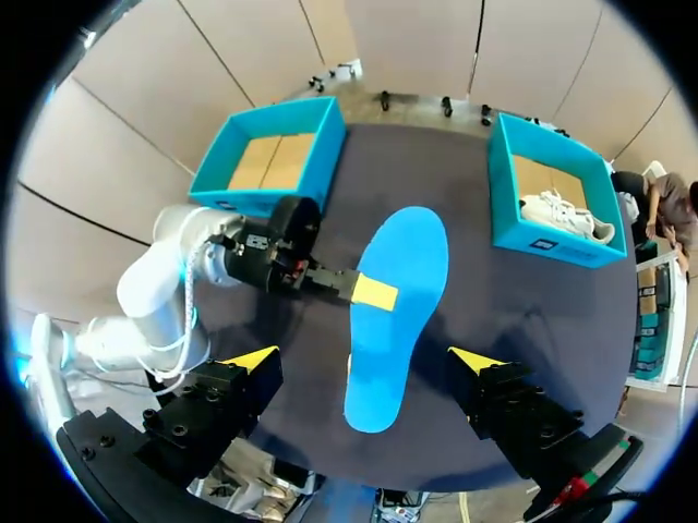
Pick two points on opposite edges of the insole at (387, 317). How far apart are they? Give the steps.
Physical size ~ 7.1 cm
Edges: (352, 304), (421, 330)
Size in the image = sqrt((421 - 352)**2 + (330 - 304)**2) = 74 px
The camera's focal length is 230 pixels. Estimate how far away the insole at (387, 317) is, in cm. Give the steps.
Distance from the camera = focal length * physical size / size in the image = 230 * 7.1 / 74 = 22.1 cm
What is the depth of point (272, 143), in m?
0.621
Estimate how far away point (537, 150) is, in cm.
44.1
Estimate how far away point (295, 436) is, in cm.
43.6
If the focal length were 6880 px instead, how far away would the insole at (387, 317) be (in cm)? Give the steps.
Distance from the camera = focal length * physical size / size in the image = 6880 * 7.1 / 74 = 660.1 cm
